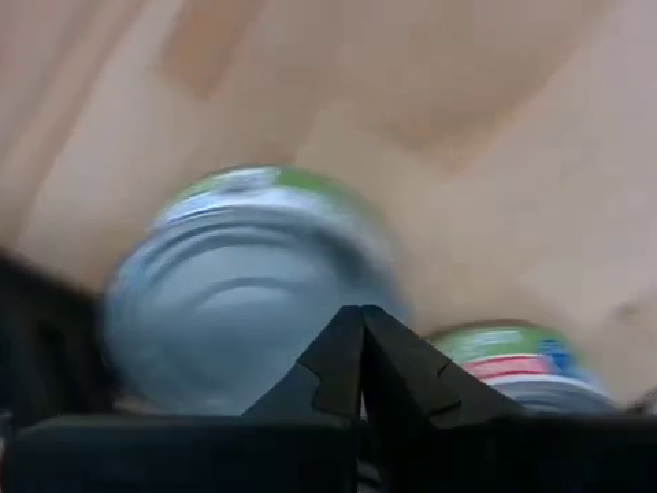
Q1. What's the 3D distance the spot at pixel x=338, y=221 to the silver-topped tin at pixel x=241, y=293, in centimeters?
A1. 3.8 centimetres

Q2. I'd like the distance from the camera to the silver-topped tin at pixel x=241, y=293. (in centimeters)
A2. 13.7 centimetres

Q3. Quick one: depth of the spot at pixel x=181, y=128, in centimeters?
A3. 12.8 centimetres

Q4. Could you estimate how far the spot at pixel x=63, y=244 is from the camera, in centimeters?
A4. 15.0 centimetres

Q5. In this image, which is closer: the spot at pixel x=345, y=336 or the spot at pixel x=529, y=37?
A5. the spot at pixel x=345, y=336

